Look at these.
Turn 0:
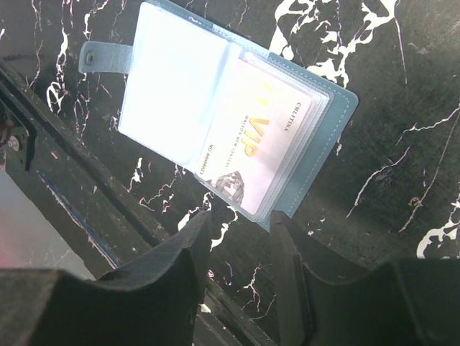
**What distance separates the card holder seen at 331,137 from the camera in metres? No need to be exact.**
0.17 m

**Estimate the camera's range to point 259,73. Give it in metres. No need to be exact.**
0.18 m

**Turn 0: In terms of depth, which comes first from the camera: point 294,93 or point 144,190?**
point 294,93

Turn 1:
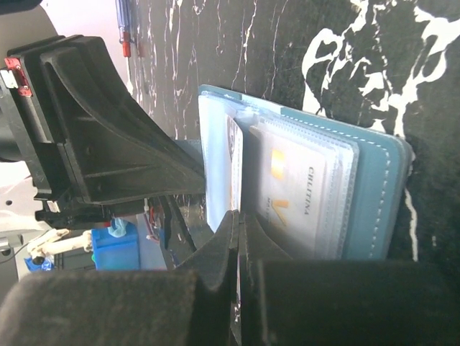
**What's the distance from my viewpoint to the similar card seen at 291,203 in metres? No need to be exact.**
0.12 m

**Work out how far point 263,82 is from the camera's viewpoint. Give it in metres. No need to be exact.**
0.15 m

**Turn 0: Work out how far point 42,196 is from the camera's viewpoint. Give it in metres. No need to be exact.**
0.41 m

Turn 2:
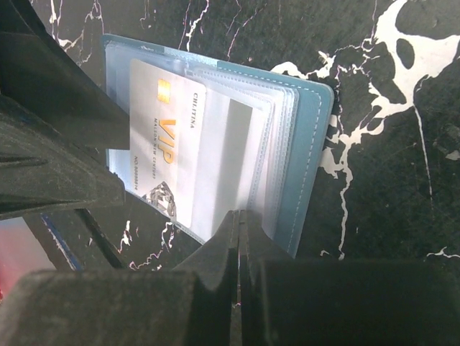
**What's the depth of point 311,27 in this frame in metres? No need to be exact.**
0.12 m

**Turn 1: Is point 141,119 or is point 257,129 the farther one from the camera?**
point 141,119

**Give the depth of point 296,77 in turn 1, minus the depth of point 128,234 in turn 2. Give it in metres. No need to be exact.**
-0.13 m

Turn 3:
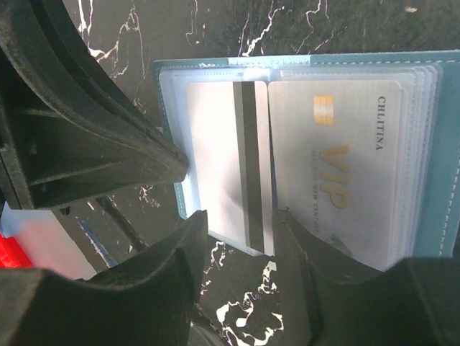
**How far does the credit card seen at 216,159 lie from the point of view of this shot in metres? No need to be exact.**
0.17 m

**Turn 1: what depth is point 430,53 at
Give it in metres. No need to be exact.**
0.07 m

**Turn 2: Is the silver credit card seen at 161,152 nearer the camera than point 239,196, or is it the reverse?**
point 239,196

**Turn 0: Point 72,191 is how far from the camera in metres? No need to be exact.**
0.37 m

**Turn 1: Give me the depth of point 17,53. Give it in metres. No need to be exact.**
0.17 m

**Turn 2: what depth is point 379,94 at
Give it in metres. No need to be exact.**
0.11 m

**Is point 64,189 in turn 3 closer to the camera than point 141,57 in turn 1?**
yes

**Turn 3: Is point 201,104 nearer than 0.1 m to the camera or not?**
no

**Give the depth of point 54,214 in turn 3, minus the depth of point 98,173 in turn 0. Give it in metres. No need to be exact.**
0.12 m

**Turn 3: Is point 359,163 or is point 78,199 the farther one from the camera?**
point 78,199

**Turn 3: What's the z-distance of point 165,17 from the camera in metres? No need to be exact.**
0.17 m

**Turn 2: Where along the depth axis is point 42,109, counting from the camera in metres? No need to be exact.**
0.18 m

